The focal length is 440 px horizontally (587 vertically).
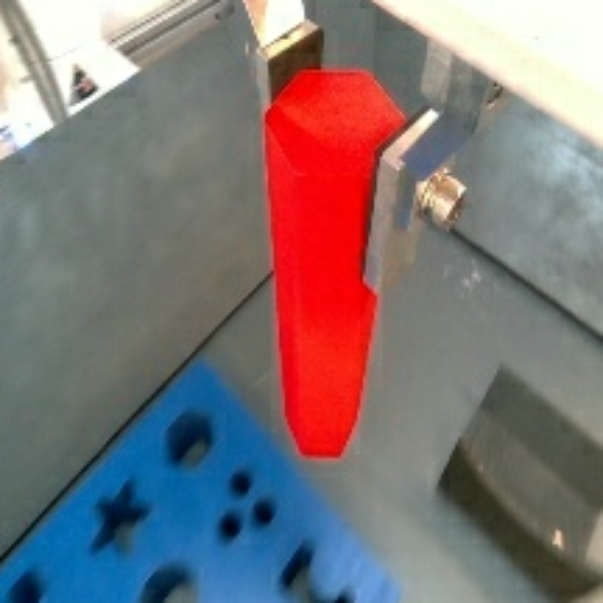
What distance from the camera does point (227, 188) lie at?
0.484m

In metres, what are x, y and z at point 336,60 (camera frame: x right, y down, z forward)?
(0.046, -0.237, 0.570)

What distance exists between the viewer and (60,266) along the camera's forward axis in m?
0.394

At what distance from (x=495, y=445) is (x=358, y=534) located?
0.480 feet

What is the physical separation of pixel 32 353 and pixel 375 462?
31.8 cm

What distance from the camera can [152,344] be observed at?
0.443 m

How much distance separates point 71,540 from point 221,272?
23.7cm

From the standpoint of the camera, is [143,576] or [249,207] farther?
[249,207]

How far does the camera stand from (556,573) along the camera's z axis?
326 mm

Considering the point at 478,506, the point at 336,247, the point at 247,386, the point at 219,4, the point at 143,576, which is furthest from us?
the point at 219,4

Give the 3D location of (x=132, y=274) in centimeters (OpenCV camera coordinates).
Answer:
(-16.6, -2.0, 43.0)

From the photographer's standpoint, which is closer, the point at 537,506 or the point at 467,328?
the point at 537,506

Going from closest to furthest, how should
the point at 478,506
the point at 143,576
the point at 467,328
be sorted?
the point at 143,576 < the point at 478,506 < the point at 467,328

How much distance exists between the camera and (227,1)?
94.0cm

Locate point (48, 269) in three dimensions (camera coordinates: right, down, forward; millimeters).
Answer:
(-225, -21, 390)

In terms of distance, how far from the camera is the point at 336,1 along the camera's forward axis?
565 millimetres

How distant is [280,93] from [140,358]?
0.350 meters

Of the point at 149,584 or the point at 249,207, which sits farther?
the point at 249,207

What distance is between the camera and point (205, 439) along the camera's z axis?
0.414 meters

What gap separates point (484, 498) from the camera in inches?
13.88

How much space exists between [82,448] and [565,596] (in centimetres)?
42.1

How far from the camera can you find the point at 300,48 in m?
0.136

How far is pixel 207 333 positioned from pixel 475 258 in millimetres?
326
